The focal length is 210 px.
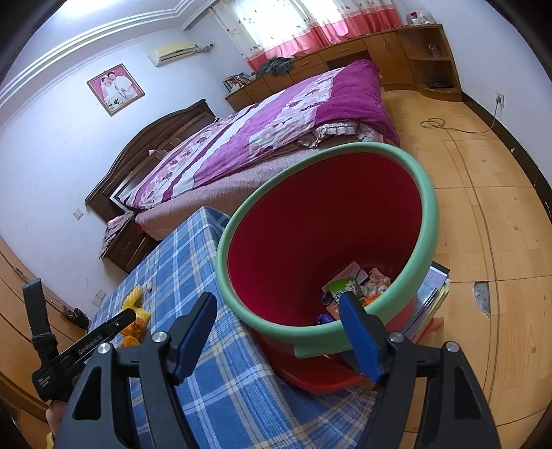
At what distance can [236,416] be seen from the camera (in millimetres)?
134

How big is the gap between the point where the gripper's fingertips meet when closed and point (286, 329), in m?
0.042

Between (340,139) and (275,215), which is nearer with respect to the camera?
(275,215)

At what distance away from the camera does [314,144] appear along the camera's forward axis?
1.890 feet

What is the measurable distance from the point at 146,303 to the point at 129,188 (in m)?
1.965

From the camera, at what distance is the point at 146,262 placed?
1.520 ft

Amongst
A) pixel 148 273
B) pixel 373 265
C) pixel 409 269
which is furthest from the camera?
pixel 148 273

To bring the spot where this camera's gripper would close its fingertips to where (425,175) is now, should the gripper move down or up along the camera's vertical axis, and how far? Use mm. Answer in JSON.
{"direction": "up", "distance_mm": 93}

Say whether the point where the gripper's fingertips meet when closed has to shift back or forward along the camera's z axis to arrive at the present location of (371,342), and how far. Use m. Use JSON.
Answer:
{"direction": "back", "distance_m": 0.059}

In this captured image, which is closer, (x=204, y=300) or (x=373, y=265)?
(x=204, y=300)

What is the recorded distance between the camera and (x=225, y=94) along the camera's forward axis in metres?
2.850

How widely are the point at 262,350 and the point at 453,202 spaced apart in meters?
0.982

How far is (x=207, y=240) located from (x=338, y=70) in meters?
1.834

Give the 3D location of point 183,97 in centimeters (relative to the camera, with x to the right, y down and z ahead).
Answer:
(-129.7, -198.0, 223.6)

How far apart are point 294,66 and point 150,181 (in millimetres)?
2304

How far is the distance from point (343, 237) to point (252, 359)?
0.275 m

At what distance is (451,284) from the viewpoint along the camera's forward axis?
52.7 centimetres

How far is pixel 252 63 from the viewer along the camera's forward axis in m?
2.414

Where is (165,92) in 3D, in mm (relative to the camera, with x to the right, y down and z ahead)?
(-1472, -1951, 2012)

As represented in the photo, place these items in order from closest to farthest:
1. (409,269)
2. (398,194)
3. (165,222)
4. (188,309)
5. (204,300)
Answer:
(204,300)
(409,269)
(398,194)
(188,309)
(165,222)

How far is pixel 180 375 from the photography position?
61 millimetres

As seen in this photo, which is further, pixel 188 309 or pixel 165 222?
pixel 165 222

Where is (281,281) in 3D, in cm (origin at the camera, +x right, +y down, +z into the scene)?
(0.7, 6.7, 34.5)

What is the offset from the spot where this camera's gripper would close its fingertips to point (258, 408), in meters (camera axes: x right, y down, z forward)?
(-0.016, 0.101, 0.004)

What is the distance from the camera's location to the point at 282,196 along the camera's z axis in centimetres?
31.2

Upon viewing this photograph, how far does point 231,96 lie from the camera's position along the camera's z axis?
2.812m

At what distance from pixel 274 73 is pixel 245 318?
10.313ft
